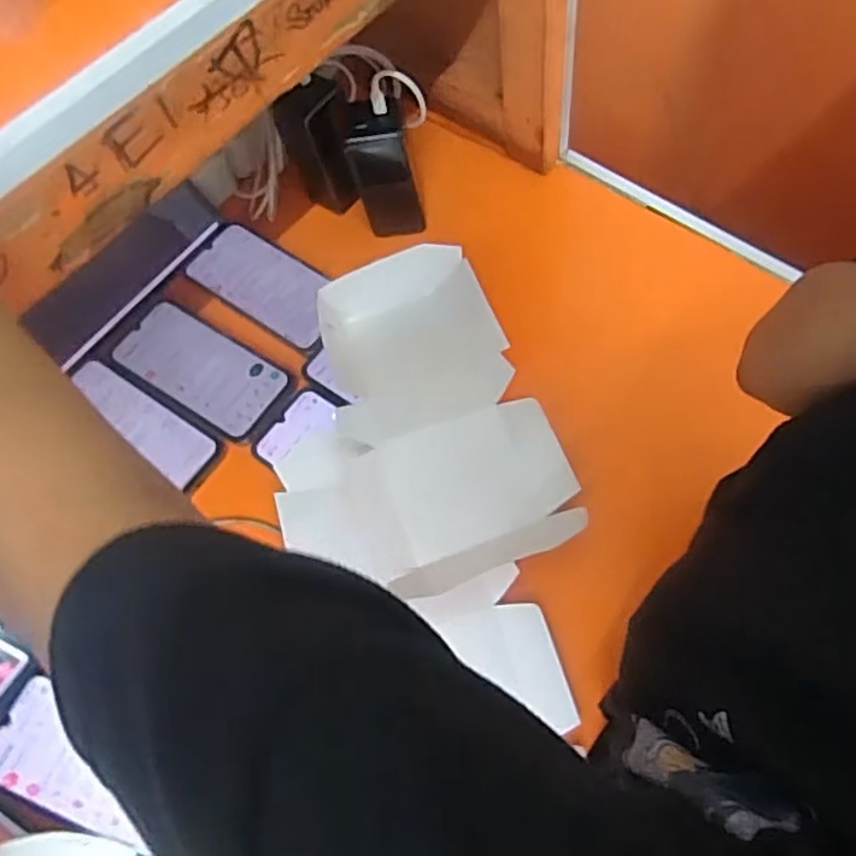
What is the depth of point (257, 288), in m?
0.69
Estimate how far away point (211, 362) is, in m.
0.66
